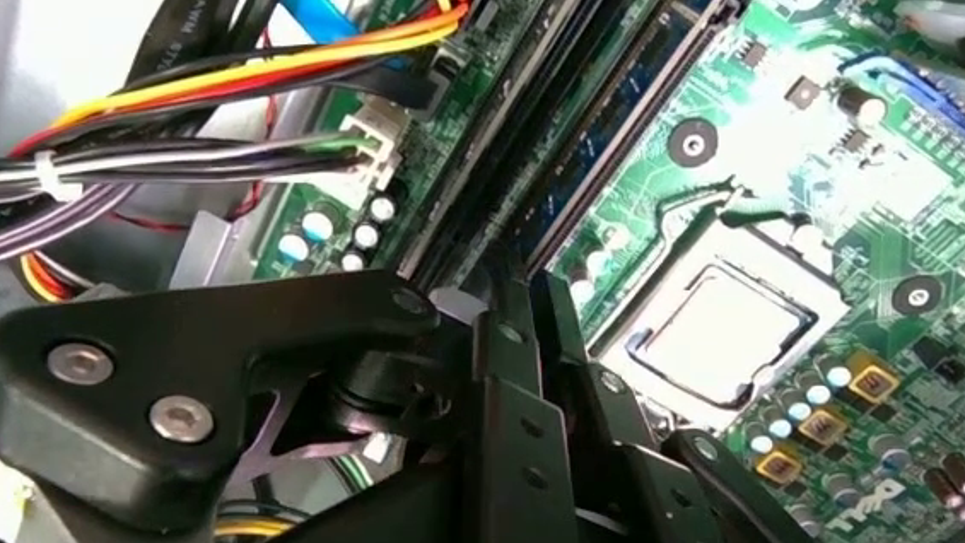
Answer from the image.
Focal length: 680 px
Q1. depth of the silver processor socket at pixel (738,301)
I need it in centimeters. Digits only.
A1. 17.8

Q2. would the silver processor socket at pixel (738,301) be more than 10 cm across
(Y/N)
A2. N

